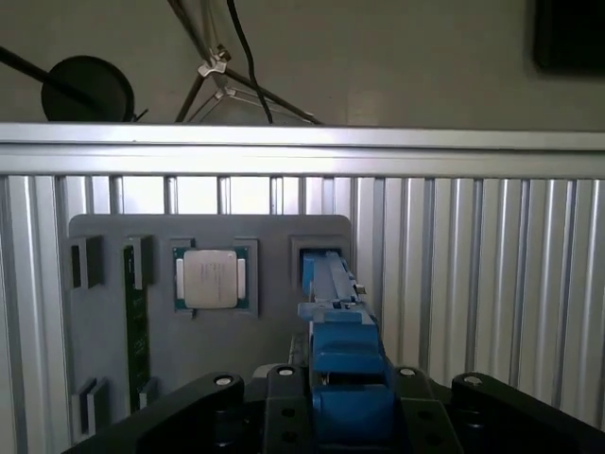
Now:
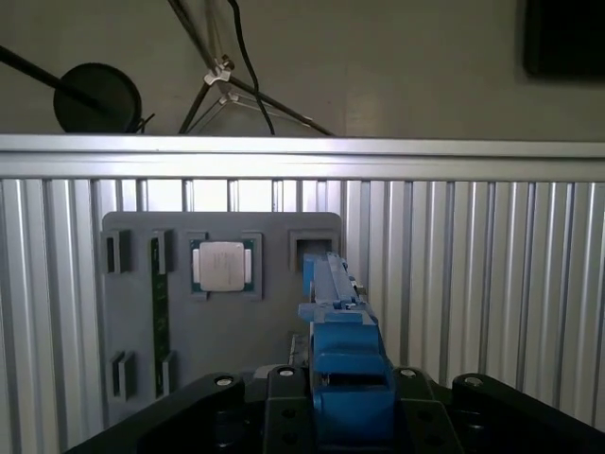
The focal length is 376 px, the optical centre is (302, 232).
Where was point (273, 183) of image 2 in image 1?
[271, 180]
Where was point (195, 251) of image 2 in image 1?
[178, 261]
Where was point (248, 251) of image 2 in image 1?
[241, 261]
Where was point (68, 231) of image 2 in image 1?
[29, 237]
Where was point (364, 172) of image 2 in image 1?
[377, 168]
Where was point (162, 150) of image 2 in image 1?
[139, 142]
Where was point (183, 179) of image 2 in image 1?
[166, 176]
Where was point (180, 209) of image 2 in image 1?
[161, 211]
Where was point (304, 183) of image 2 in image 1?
[308, 180]
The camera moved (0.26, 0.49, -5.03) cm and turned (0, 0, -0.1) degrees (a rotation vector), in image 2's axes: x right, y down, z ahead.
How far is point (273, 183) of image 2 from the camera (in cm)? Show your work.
Match in image 1: (271, 180)
Lens distortion: small
Without the rotation = (271, 180) rotated by (0, 0, 0.1) degrees = (271, 180)
Disparity in y = 180 - 183 = -3 px, too small to triangulate
Estimated depth ≈ 33.9 cm
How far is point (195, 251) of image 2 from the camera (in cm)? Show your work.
Match in image 1: (178, 261)
Lens distortion: small
Without the rotation = (178, 261) rotated by (0, 0, 0.1) degrees = (178, 261)
Disparity in x = 178 - 195 = -17 px
Pixels from centre = 178 - 302 = -124 px
Depth = (focal length * move right - pixels from centre * move ahead) / disparity = (376 * 0.26 - (-124) * (-5.03)) / (-17) = (97.76 - 623.72) / (-17) = -525.96 / (-17) = 30.9 cm
